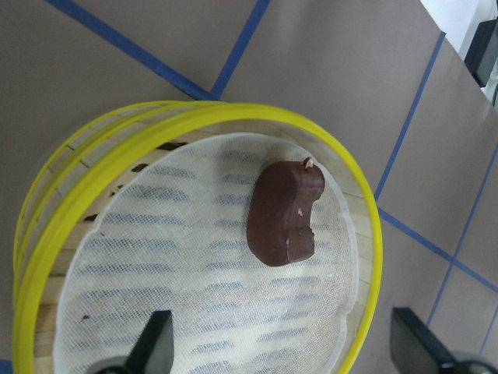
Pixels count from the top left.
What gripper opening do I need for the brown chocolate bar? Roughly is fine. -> 0.04 meters
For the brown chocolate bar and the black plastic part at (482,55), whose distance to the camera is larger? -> the black plastic part
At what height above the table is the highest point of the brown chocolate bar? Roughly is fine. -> 0.12 meters
